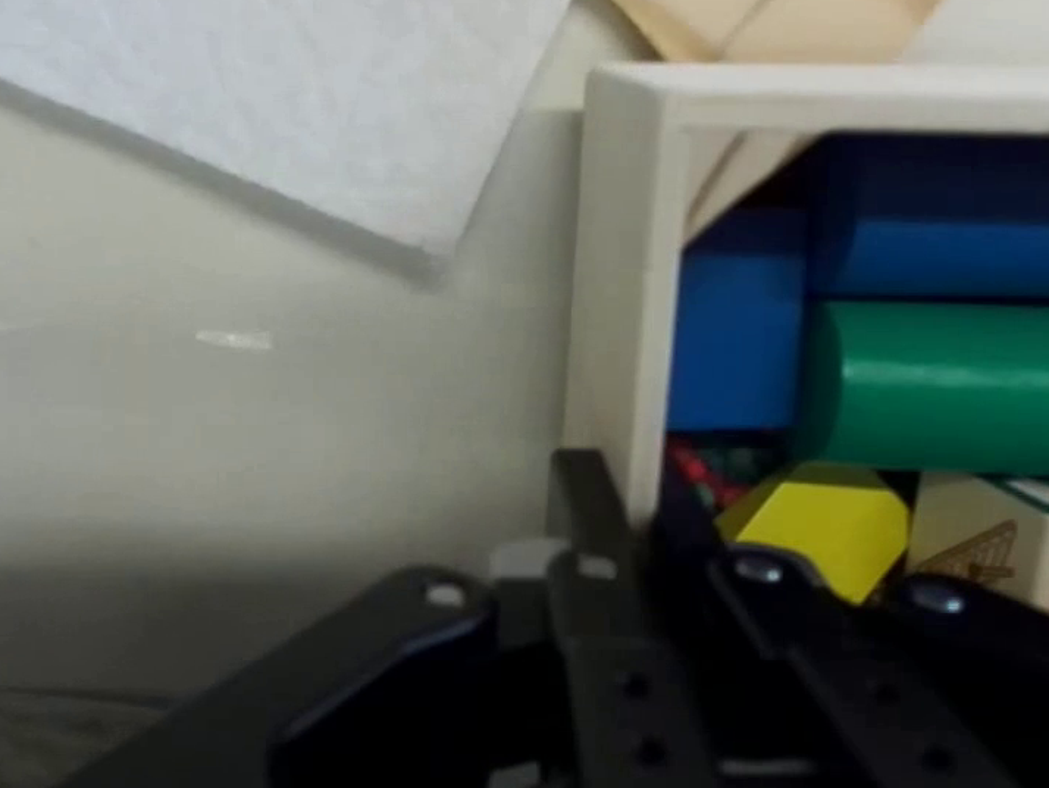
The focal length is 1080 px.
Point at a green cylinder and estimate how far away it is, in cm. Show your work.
Position in the image: (945, 385)
Edges: (998, 472), (1004, 306)
Apparent span = sqrt((1004 - 998)**2 + (472 - 306)**2) = 166 px
Real span ~ 2.7 cm
Depth = focal length * real span / apparent span = 1080 * 2.7 / 166 = 17.6 cm
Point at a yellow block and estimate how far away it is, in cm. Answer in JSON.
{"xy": [822, 510], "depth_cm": 18.6}
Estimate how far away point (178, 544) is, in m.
0.233
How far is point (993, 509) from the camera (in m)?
0.177
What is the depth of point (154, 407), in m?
0.219
